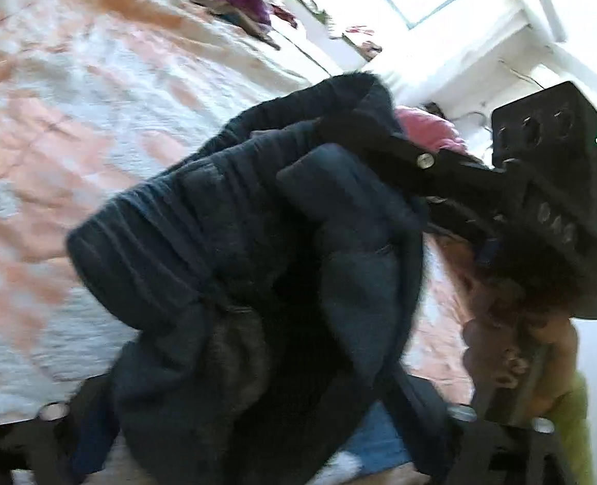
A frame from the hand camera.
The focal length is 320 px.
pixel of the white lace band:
Can't see any white lace band
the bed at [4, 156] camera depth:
12 cm
